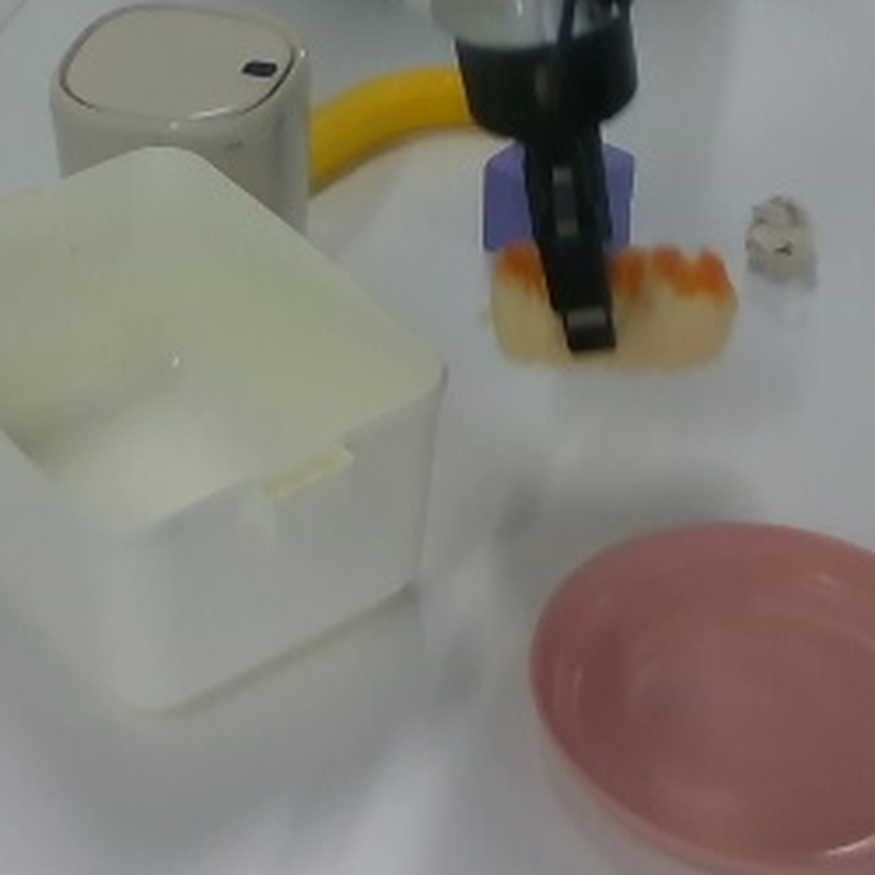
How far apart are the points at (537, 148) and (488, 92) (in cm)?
3.2
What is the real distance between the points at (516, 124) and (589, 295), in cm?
8.7
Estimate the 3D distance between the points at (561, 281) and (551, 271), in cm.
0.9
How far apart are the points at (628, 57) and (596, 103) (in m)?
0.025
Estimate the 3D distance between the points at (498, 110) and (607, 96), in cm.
4.5
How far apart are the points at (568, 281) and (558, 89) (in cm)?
8.7
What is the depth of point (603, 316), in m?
0.969
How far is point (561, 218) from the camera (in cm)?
90.5
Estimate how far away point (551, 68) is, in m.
0.890
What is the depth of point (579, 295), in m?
0.936
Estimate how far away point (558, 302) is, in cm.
93.3
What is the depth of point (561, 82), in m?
0.889
